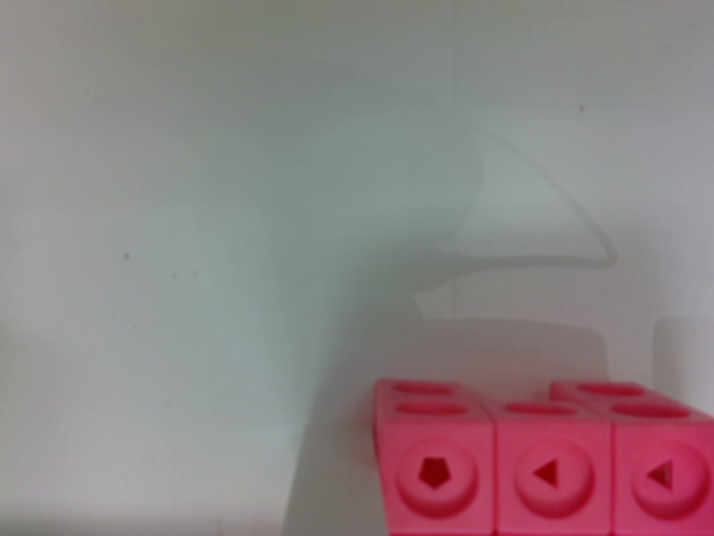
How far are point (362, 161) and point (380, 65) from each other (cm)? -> 2 centimeters
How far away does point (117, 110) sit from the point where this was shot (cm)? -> 15 centimeters
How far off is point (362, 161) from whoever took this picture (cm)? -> 15 centimeters
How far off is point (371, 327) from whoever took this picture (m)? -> 0.15 meters
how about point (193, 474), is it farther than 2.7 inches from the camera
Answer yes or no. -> Yes
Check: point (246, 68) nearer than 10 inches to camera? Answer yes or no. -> Yes
